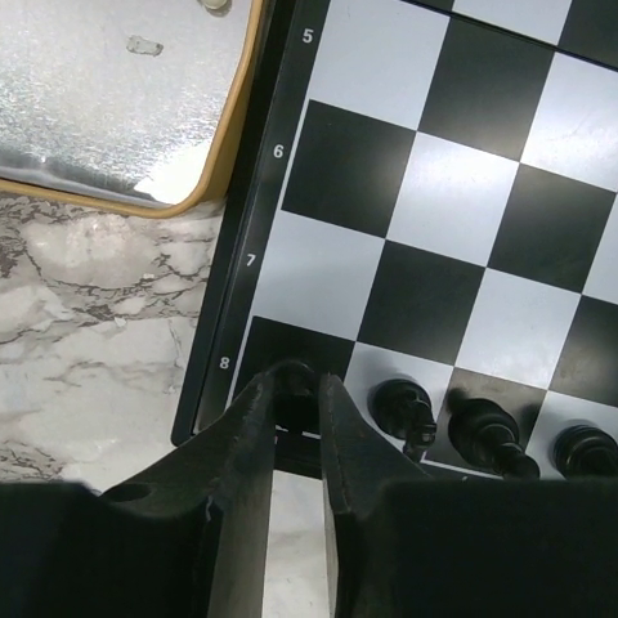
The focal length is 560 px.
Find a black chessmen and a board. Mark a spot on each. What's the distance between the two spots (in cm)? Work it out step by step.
Black chessmen: at (401, 408), depth ~ 16.4 cm
Board: at (549, 219), depth ~ 16.4 cm
Offset in the image plane ~ 7.1 cm
Depth offset = 16.4 - 16.4 = 0.0 cm
Distance = sqrt(offset in the image plane**2 + depth offset**2) = sqrt(7.1**2 + 0.0**2) = 7.1 cm
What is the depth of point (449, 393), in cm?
17.3
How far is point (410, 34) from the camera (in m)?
0.152
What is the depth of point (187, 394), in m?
0.169
